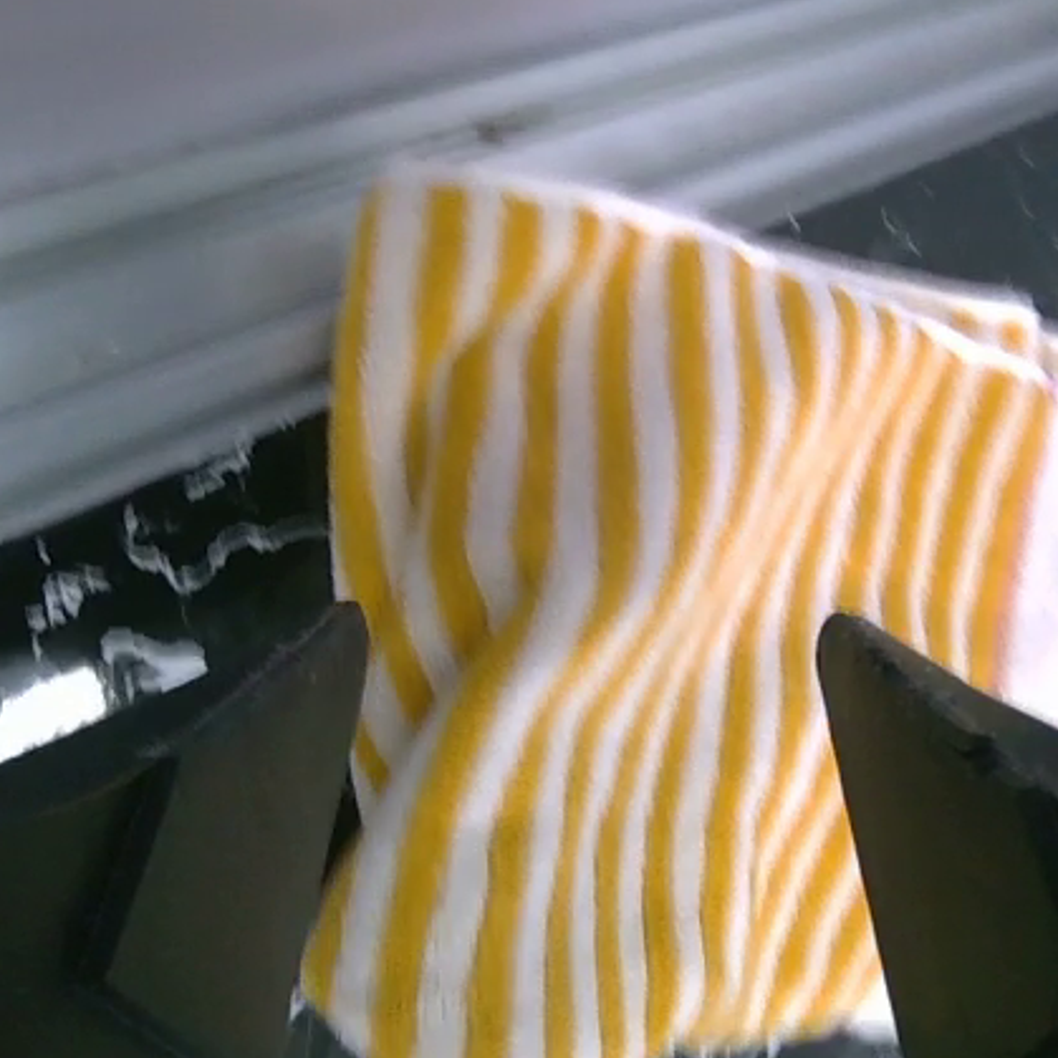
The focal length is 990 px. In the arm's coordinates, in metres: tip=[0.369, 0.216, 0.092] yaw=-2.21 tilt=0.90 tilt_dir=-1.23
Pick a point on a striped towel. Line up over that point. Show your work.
Striped towel: pixel (640, 440)
Where the gripper would land: (426, 554)
Offset right in the image ≈ 0.039 m
Offset up in the image ≈ 0.023 m
Image right, in the arm's axes = (cos(yaw), sin(yaw)) = (cos(-2.21), sin(-2.21)) = (-0.597, -0.803)
Image up, in the arm's axes = (-sin(yaw), cos(yaw)) = (0.803, -0.597)
Move = offset right × image right + offset up × image up = 0.039 × (-0.597, -0.803) + 0.023 × (0.803, -0.597) = (-0.005, -0.045) m
New position = tip + move = (0.369, 0.216) + (-0.005, -0.045) = (0.364, 0.171) m
Length of the move = √((-0.005)² + (-0.045)²) = 0.045 m
Lined up already (within 0.02 m)? 0.045 ≥ 0.02, so no
